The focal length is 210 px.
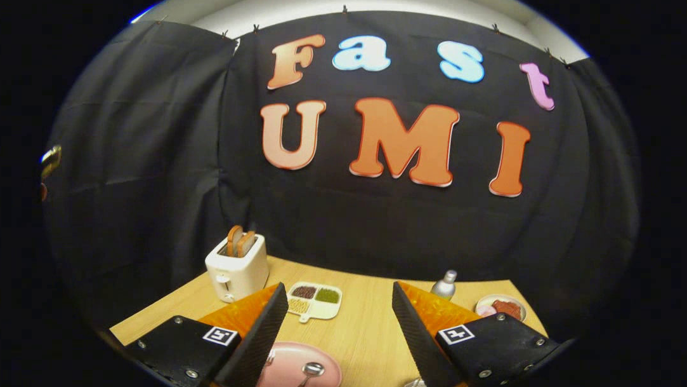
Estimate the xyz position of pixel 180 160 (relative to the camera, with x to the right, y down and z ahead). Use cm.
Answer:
(-69.6, -17.0, 67.9)

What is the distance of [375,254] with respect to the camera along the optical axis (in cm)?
76.2

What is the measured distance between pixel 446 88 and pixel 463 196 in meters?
0.44

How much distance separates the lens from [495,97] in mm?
510

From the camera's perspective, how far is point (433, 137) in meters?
0.62

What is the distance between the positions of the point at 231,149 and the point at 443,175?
887 millimetres

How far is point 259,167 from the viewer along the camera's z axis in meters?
0.86

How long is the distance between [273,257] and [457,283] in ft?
2.30

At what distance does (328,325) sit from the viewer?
16.49 inches

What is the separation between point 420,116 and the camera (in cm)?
61.4

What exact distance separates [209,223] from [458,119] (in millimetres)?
1129

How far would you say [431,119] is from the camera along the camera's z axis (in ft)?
1.98

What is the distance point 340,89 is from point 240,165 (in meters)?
0.58

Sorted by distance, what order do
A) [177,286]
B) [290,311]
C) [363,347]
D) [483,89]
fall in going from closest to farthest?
[363,347]
[290,311]
[483,89]
[177,286]

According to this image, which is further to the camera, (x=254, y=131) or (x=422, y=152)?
(x=254, y=131)

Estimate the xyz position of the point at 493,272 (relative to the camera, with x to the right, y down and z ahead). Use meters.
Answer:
(0.626, 0.369, 0.633)

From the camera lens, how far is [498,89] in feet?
1.63

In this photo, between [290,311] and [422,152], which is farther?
[422,152]

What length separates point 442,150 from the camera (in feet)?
2.02

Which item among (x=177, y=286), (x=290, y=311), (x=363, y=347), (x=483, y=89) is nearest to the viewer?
(x=363, y=347)

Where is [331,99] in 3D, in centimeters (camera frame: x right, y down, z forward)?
(-4.3, -39.7, 69.4)

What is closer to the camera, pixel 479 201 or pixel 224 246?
pixel 224 246

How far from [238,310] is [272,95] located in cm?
90.5
